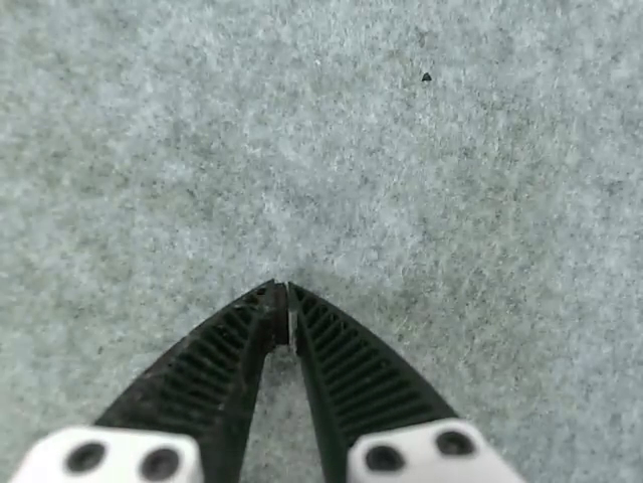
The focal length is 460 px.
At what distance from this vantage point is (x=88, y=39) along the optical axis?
0.122 metres

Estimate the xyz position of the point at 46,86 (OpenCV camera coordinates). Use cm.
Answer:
(-7.1, -3.9, 12.0)

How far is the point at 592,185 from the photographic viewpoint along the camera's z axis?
0.161 meters

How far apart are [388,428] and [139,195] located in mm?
88

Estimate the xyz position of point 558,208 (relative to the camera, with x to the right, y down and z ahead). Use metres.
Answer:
(0.083, -0.009, 0.158)

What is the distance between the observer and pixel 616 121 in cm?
16.2

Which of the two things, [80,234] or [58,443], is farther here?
[80,234]

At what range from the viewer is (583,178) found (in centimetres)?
16.0

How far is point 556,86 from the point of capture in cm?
15.5

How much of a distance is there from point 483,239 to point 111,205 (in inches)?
4.51

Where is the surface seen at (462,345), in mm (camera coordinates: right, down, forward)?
(48, 36, 150)

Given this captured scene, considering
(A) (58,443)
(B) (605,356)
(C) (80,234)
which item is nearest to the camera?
(A) (58,443)

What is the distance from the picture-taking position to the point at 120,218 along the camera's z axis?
0.410 ft

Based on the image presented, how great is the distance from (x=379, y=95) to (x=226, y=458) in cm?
10.7

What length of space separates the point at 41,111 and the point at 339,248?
89 mm

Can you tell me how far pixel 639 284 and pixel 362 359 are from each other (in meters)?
0.127

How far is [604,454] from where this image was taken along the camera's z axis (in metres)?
0.165

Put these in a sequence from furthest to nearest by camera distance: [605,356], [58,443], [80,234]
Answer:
[605,356] → [80,234] → [58,443]

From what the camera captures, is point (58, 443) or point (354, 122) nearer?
point (58, 443)

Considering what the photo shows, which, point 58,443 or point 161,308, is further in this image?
point 161,308

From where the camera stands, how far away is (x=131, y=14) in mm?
124

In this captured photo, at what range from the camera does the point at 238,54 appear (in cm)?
13.1

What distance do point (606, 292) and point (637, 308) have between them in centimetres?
1.6
